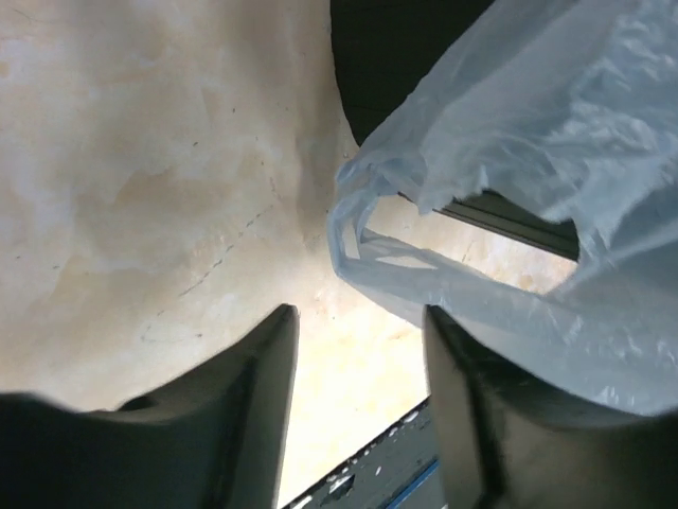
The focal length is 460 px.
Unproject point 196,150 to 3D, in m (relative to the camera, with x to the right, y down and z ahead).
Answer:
(-0.048, -0.035, 0.156)

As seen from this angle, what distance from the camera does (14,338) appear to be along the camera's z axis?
0.134 meters

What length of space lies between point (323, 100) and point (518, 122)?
10.9 cm

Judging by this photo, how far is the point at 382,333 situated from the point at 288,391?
5.28 inches

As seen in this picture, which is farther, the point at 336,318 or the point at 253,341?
the point at 336,318

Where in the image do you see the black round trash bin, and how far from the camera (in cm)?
(399, 64), 15.5 cm

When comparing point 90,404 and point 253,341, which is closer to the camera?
point 253,341

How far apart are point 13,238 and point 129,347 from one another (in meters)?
0.051

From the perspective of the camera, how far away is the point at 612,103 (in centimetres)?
8.1

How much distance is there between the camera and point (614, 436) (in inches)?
1.59

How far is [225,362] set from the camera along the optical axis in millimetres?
96

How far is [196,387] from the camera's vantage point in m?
0.083

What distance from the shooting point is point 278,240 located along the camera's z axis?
18.9 cm

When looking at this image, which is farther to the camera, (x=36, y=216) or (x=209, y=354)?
(x=209, y=354)

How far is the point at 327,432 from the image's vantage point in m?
0.247

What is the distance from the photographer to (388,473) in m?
0.301

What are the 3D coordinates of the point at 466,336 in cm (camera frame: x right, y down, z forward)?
(3.1, 2.0, 11.0)

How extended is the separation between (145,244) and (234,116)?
0.053 metres
